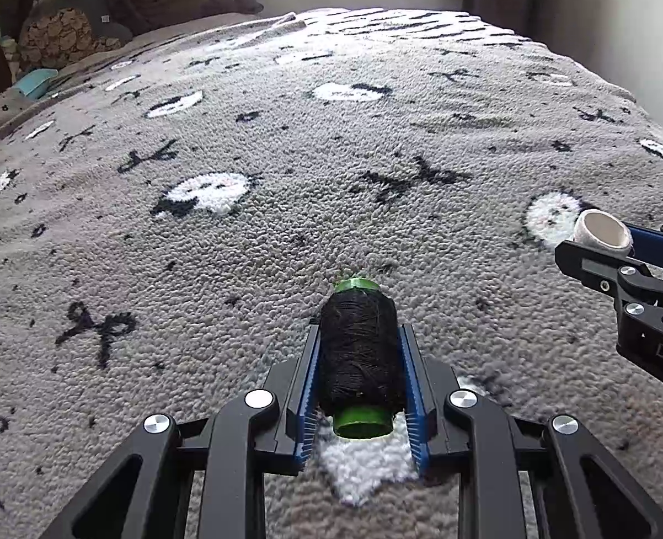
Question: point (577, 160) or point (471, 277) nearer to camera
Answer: point (471, 277)

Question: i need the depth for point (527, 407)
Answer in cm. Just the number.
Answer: 15

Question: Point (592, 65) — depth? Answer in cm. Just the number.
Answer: 96

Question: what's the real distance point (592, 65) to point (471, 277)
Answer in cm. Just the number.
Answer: 158

